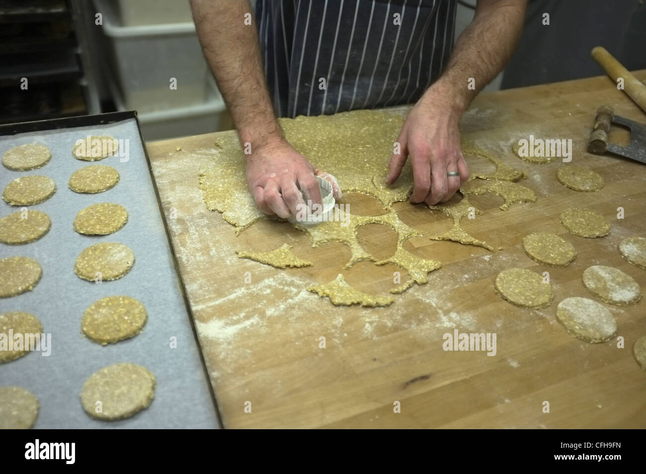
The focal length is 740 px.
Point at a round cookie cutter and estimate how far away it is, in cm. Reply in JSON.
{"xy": [315, 212], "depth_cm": 91.1}
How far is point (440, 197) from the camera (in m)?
0.946
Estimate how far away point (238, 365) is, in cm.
75.6
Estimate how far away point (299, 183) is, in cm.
89.9
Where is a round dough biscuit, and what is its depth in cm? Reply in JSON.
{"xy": [118, 391], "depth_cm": 72.5}
